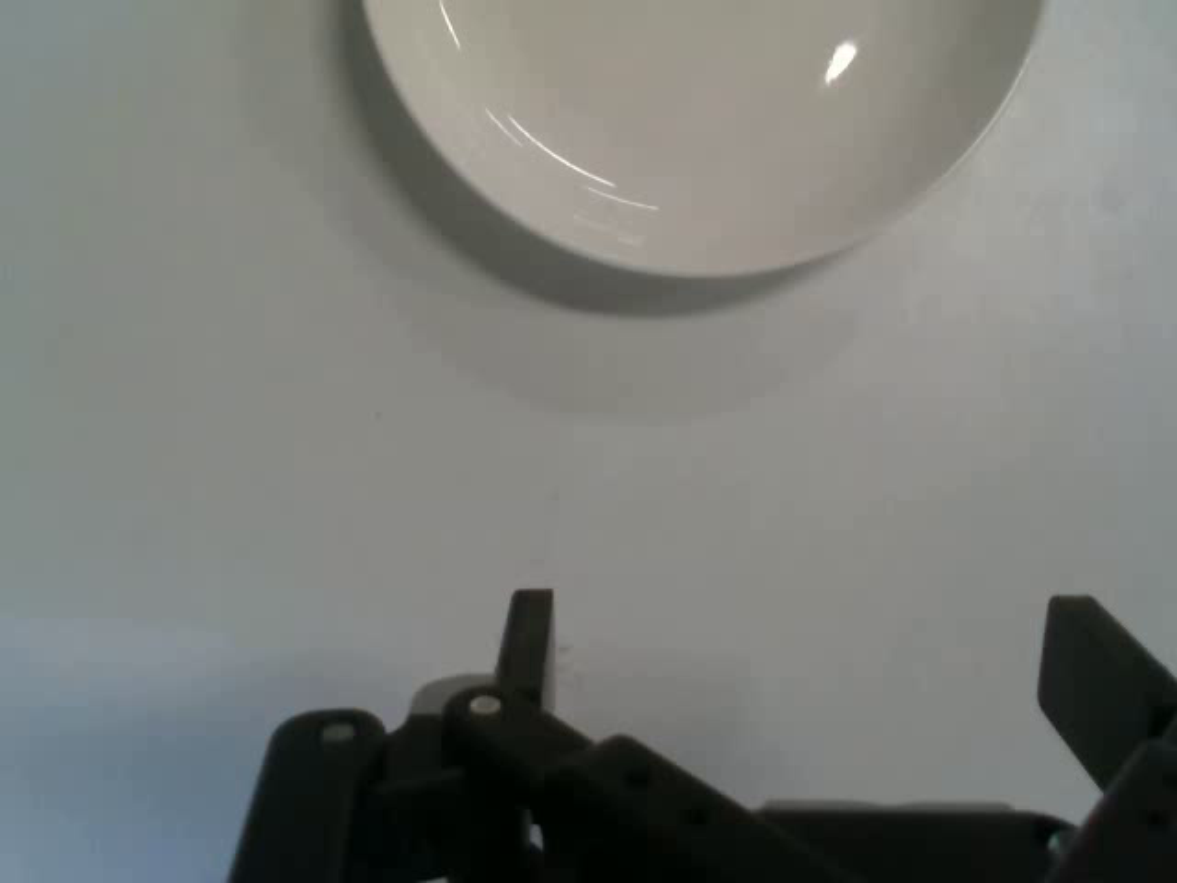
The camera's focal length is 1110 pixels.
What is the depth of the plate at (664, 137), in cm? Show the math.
True span: about 14.1 cm
Edge pixels: (429, 137), (979, 137)
Apparent span = 979 - 429 = 550 px
Distance = focal length * true span / apparent span = 1110 * 14.1 / 550 = 28.5 cm
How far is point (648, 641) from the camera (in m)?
0.32
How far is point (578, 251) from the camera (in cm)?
28.9
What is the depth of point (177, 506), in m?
0.31
